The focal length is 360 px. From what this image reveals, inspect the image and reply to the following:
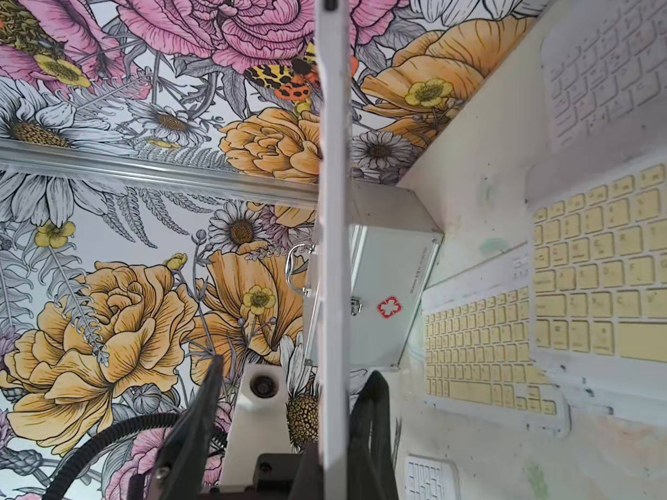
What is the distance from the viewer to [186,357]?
0.707m

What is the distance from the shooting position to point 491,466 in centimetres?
35.0

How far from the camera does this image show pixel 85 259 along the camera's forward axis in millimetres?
708

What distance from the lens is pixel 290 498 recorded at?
0.074 metres

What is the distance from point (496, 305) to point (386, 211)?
0.211 meters

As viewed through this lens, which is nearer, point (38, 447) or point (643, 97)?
point (643, 97)

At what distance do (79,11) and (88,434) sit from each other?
0.624 meters

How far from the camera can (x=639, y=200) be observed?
0.201 metres

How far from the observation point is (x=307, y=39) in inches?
16.85

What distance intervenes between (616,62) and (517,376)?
23.9cm

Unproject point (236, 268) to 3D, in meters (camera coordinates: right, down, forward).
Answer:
(-0.203, 0.036, 0.761)

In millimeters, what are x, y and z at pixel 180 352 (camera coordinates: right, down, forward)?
(-297, 187, 707)

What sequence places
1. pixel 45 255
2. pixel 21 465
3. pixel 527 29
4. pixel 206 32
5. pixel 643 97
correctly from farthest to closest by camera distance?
pixel 45 255, pixel 21 465, pixel 206 32, pixel 527 29, pixel 643 97

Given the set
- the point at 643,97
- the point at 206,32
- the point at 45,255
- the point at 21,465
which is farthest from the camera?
the point at 45,255

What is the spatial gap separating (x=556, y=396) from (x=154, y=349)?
670 mm

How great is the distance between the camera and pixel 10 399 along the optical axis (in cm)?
63.7

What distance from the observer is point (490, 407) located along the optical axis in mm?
355

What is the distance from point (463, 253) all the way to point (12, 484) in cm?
80.7

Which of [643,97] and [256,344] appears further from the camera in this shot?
[256,344]

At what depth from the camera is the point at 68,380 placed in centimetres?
66.0

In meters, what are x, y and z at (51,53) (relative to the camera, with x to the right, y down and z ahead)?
(-0.374, -0.243, 0.486)

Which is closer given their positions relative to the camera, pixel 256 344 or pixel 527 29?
pixel 527 29

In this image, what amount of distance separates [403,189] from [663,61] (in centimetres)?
39.9
